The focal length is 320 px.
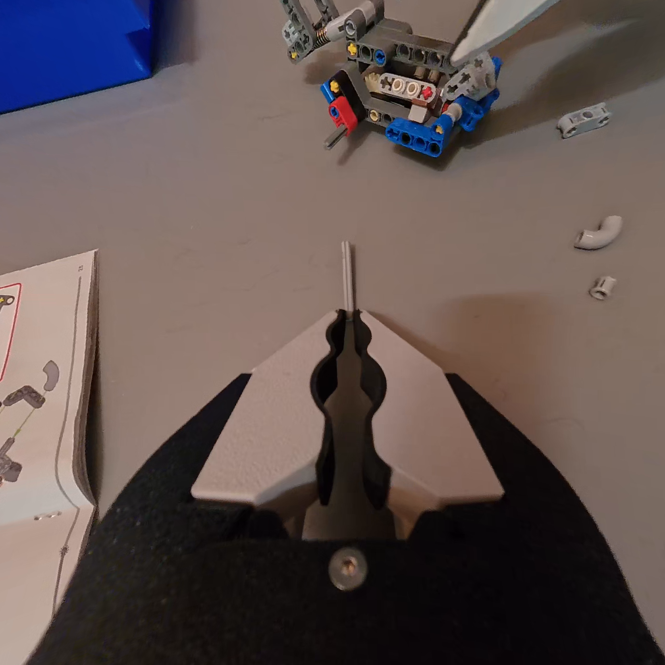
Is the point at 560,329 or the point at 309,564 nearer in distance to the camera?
the point at 309,564

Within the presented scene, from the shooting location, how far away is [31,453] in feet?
0.487

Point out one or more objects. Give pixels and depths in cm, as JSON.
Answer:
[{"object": "thin grey axle", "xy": [347, 274], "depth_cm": 15.7}, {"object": "booklet", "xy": [23, 380], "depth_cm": 16.7}]

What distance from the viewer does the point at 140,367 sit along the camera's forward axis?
0.166 metres

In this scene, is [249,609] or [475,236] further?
[475,236]

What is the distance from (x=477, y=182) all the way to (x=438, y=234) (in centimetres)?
3.6

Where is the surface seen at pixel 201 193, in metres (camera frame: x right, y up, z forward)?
(-0.073, 0.079, 0.193)

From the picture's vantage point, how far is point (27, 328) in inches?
7.09

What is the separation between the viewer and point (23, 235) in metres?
0.205

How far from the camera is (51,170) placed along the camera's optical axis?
0.218 m

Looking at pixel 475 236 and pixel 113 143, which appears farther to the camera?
pixel 113 143

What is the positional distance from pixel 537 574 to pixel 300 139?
21.4 centimetres

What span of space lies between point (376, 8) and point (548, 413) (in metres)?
0.200

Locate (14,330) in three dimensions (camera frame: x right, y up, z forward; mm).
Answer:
(-167, 0, 181)

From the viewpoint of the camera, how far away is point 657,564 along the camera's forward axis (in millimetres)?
104

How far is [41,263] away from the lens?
0.645 feet

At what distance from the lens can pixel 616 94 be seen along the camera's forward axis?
0.165 meters

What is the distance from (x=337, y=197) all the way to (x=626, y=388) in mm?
161
